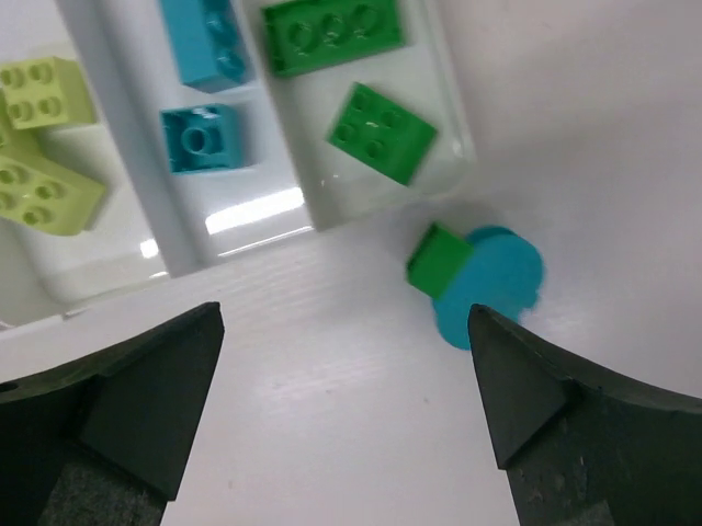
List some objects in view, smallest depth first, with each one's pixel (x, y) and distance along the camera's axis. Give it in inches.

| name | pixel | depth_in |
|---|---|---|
| blue toy block | [208, 53] | 7.5 |
| blue round object | [504, 272] | 8.1 |
| green toy block | [383, 135] | 8.1 |
| green toy block | [441, 253] | 8.1 |
| green toy block | [304, 36] | 8.1 |
| blue toy block | [205, 138] | 8.2 |
| green toy block | [37, 193] | 8.4 |
| green toy block | [48, 91] | 8.4 |
| white divided tray | [153, 224] | 8.7 |
| yellow-green toy block | [24, 140] | 8.8 |

